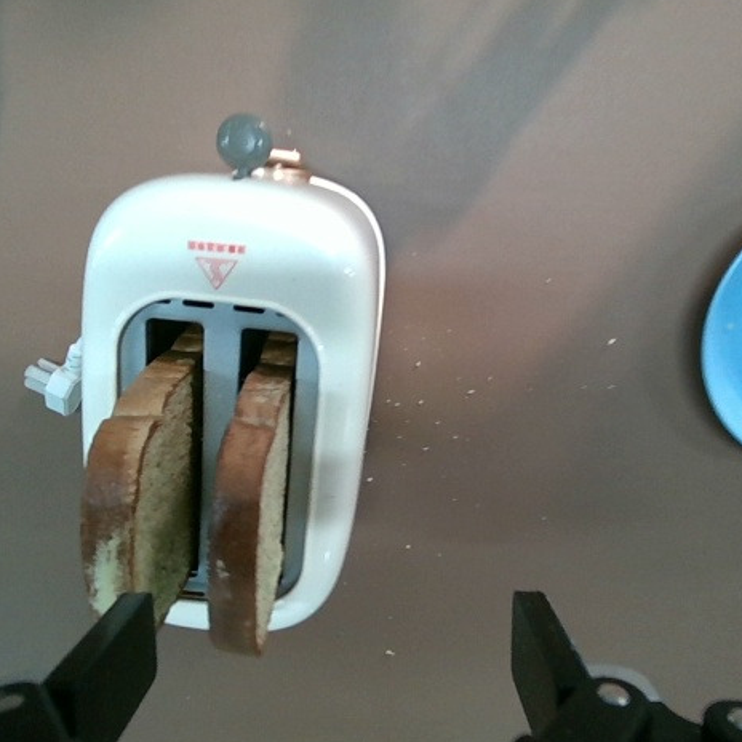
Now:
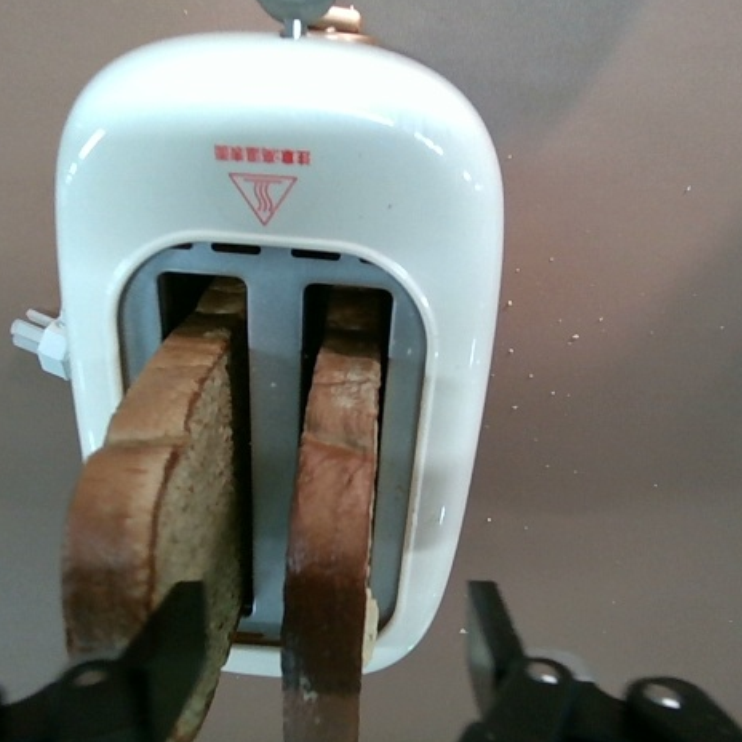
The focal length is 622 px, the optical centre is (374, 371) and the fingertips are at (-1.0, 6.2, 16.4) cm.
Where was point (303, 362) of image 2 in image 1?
[239, 381]
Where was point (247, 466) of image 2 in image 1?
[199, 457]
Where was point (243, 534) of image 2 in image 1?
[194, 513]
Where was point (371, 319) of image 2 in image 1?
[291, 358]
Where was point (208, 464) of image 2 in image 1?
[174, 444]
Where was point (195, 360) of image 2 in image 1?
[170, 374]
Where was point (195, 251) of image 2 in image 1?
[172, 305]
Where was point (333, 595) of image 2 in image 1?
[239, 505]
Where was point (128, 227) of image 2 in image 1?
[130, 288]
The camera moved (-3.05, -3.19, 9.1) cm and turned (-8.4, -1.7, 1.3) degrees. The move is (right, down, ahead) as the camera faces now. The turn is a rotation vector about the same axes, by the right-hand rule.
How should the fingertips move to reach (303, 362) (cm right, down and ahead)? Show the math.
Match in image 1: (239, 381)
Lens distortion: small
Corrected for the turn = (239, 381) rotated by (8.4, 1.7, -1.3) degrees = (256, 292)
Disparity in y = 292 - 362 = -70 px
Pixels from centre = 292 - 371 = -79 px
Depth = (focal length * move down - pixels from centre * move ahead) / disparity = (622 * (-3.19) - (-79) * 9.1) / (-70) = (-1984.18 - (-718.9)) / (-70) = -1265.28 / (-70) = 18.1 cm
Right of the camera = (x - centre x) * depth / focal length = (303 - 374) * 18.1 / 622 = -2.1 cm
Down from the camera = (y - centre y) * depth / focal length = (362 - 371) * 18.1 / 622 = -0.3 cm
From the fingertips = (right, down, depth) - fingertips = (-2.1, -0.3, 18.1) - (-1.0, 6.2, 16.4) = (-1.1, -6.5, 1.7) cm
Between the fingers? no
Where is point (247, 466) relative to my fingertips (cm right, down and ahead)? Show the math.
Match in image 1: (199, 457)
Lens distortion: small
Corrected for the turn = (199, 457) rotated by (8.4, 1.7, -1.3) degrees = (221, 369)
Disparity in y = 369 - 466 = -97 px
Pixels from centre = 369 - 371 = -2 px
Depth = (focal length * move down - pixels from centre * move ahead) / disparity = (622 * (-3.19) - (-2) * 9.1) / (-97) = (-1984.18 - (-18.2)) / (-97) = -1965.98 / (-97) = 20.3 cm
Right of the camera = (x - centre x) * depth / focal length = (247 - 374) * 20.3 / 622 = -4.1 cm
Down from the camera = (y - centre y) * depth / focal length = (466 - 371) * 20.3 / 622 = 3.1 cm
From the fingertips = (right, down, depth) - fingertips = (-4.1, 3.1, 20.3) - (-1.0, 6.2, 16.4) = (-3.1, -3.1, 3.9) cm
Between the fingers? no
